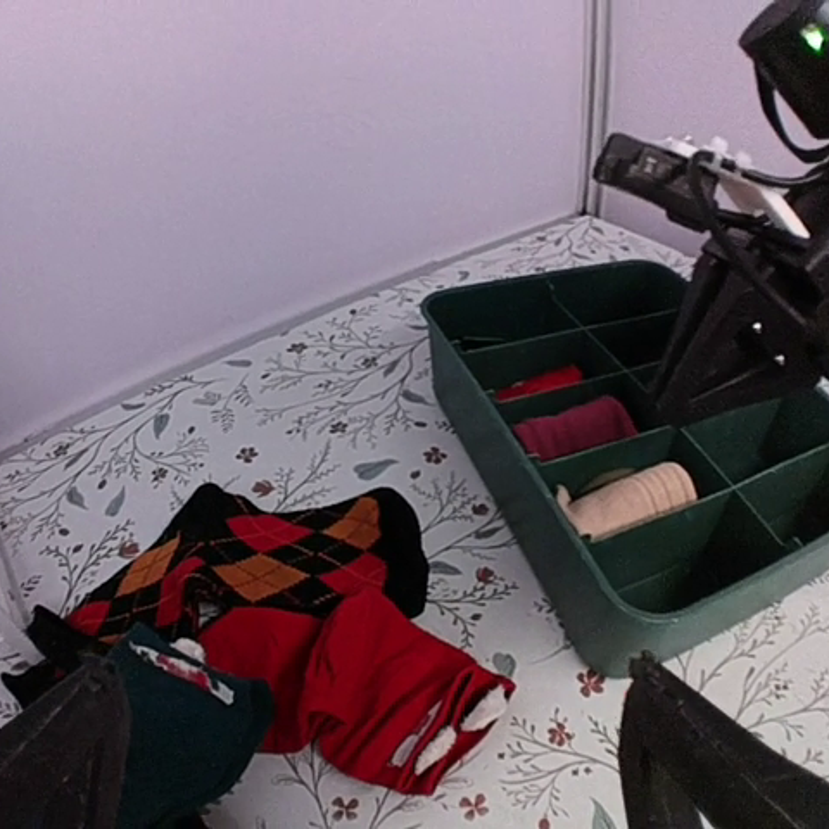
Operator: Sideways adjustment for the beige knit roll at pixel (638,499)? A rough figure will do.
Robot: Right: 15 cm
Operator: fingers to the red sock at pixel (342,695) how far
A rough figure will do.
Robot: 18 cm
Operator: Tool tip moves 30 cm along its heading. Still short of the beige knit roll at pixel (638,499) afterwards? Write 1 for yes and 0 for no.
Robot: 0
